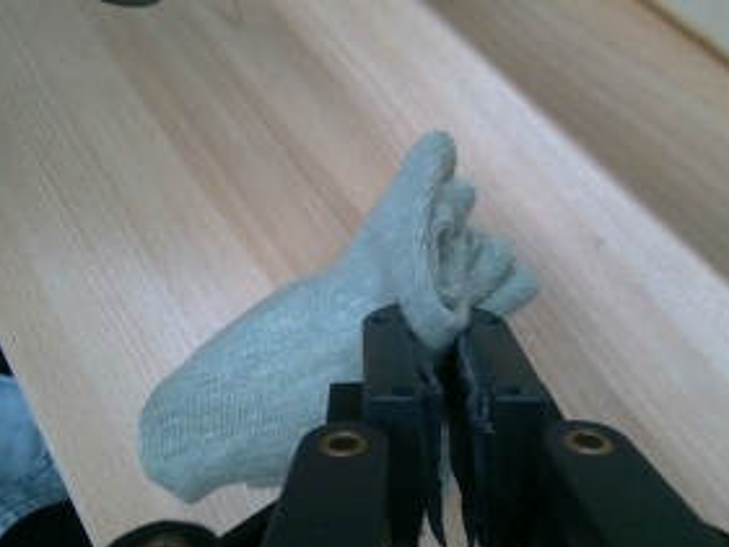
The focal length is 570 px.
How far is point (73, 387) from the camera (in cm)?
16.8
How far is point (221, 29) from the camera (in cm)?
19.4
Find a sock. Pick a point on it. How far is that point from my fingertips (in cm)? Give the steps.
Where the fingertips would meet: pixel (425, 343), depth ≈ 11.2 cm
Sock: pixel (237, 405), depth ≈ 10.1 cm
Forward = object depth − fingertip depth = 10.1 − 11.2 = -1.1 cm
Right of the fingertips ≈ -3.4 cm
Down from the fingertips ≈ 1.0 cm
Straight-line distance = √(forward² + right² + down²) = √((-1.1)² + (-3.4)² + 1.0²) = 3.7 cm
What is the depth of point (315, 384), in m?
0.099
